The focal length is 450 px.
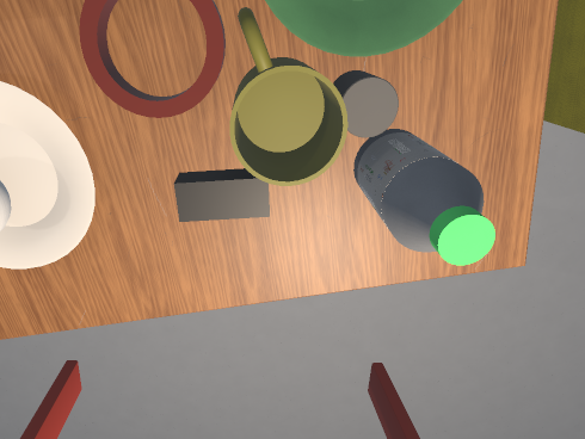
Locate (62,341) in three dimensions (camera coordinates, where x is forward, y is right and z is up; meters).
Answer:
(1.408, -0.768, -0.408)

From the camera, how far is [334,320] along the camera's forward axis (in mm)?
1462

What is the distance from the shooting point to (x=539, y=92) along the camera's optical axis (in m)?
0.380

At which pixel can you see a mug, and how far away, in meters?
[284, 116], 0.364 meters

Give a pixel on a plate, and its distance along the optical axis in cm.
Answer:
(6, 149), 35.2 cm

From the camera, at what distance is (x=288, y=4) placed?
1.061ft

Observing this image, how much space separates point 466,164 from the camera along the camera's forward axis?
39.7 centimetres

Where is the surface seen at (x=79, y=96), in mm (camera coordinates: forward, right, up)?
(347, -167, 96)

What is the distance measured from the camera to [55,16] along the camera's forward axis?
32.6 cm

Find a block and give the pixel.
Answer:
(221,196)

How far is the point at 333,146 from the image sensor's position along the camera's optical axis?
1.007ft

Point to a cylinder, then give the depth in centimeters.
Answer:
(367, 103), 31.8 centimeters

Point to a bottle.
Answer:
(424, 197)

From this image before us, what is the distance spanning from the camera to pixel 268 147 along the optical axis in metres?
0.372

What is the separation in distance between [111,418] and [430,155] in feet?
5.418

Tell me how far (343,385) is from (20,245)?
1.387 m

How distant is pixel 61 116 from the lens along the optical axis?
0.351 m
